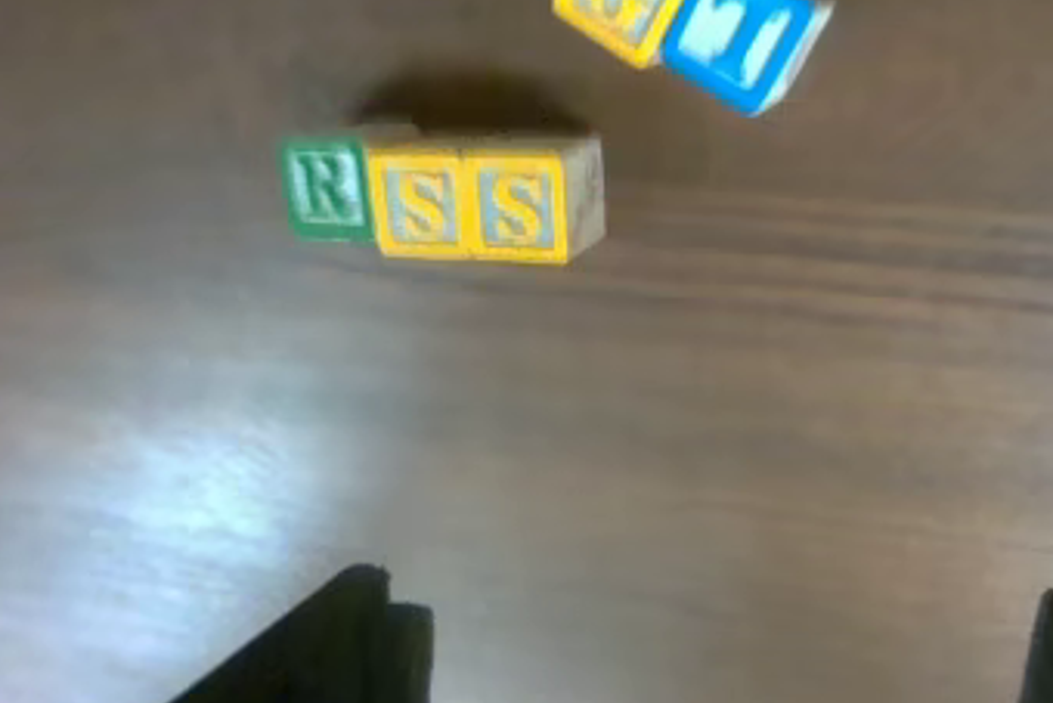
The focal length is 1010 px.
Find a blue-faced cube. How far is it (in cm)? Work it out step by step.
Pixel: (751, 23)
Opposite edges: (687, 4), (801, 65)
Apparent size = sqrt((801 - 687)**2 + (65 - 4)**2) = 129 px
Physical size ~ 3.2 cm
Distance from the camera = focal length * physical size / apparent size = 1010 * 3.2 / 129 = 25.1 cm
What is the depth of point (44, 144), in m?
0.366
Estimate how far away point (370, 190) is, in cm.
29.3
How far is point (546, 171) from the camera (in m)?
0.275
